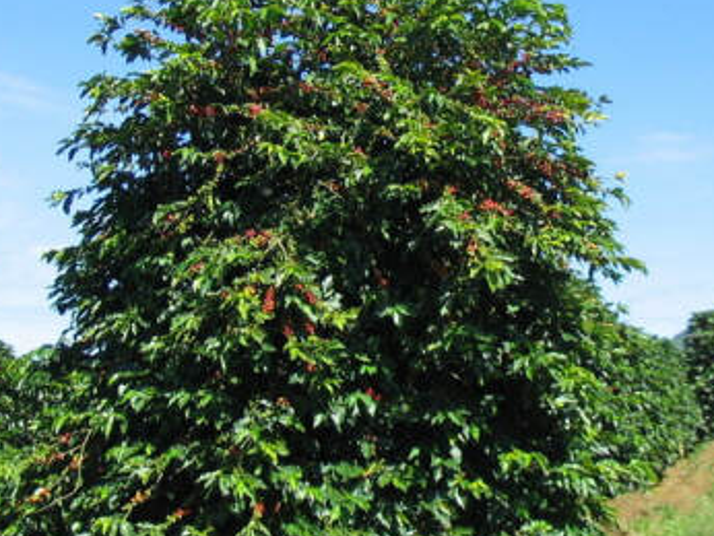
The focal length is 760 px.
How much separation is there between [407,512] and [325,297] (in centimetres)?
141

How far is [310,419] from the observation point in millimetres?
4845

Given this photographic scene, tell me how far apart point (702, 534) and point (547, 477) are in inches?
355

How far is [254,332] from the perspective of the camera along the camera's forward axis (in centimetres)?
439

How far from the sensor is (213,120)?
211 inches

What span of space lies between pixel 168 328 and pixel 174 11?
2.42 meters

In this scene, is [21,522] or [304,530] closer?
[304,530]

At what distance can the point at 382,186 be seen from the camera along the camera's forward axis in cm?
486

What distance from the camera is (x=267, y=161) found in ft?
17.3

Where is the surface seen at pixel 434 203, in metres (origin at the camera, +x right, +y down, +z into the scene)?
(0.48, -0.41, 4.69)

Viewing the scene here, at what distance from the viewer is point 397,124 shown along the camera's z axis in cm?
472

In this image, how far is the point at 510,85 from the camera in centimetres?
536

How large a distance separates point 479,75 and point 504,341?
1848 millimetres

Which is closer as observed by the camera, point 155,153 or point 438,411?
point 438,411

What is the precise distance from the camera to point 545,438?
5063mm

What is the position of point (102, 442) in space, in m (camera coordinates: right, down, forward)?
(-1.74, 1.18, 5.22)

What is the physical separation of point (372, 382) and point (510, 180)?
1.63 m

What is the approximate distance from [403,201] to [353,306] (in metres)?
0.80

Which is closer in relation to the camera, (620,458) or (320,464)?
(320,464)

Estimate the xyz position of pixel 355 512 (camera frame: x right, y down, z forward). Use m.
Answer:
(-0.01, 1.48, 4.68)

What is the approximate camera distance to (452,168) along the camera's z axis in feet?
16.2
